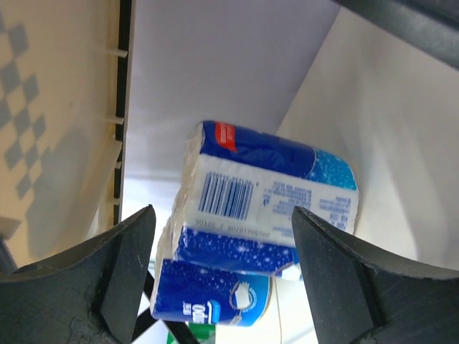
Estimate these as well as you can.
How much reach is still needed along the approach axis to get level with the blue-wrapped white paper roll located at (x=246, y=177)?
0.021 m.
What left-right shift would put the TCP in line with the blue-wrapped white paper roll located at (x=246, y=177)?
Right by 0.012 m.
